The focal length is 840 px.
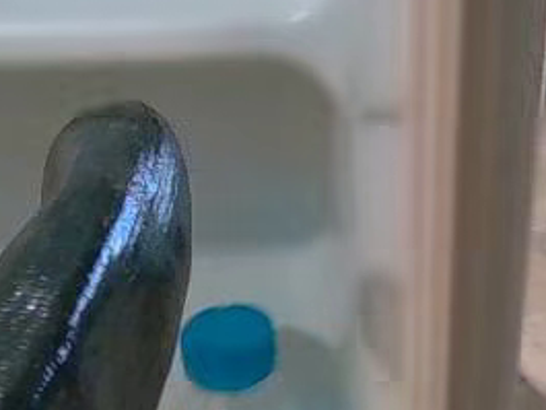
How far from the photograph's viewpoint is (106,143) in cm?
9.3

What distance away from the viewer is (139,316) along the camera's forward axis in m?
0.08

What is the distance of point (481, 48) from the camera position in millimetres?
214

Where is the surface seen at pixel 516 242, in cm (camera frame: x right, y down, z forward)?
(7.6, 1.2, 25.3)

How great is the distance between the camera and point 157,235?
0.09m

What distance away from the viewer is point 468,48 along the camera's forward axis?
0.21 metres

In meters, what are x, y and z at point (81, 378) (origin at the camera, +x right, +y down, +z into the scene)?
(-0.015, 0.013, 0.067)

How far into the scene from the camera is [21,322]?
67mm

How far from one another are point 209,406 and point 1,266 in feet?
0.57

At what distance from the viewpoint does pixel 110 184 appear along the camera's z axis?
84 millimetres

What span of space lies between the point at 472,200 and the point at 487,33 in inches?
1.93

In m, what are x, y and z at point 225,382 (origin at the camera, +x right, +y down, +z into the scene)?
(-0.013, 0.050, 0.237)

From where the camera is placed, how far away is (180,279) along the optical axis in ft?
0.29

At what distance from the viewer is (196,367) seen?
0.780 feet
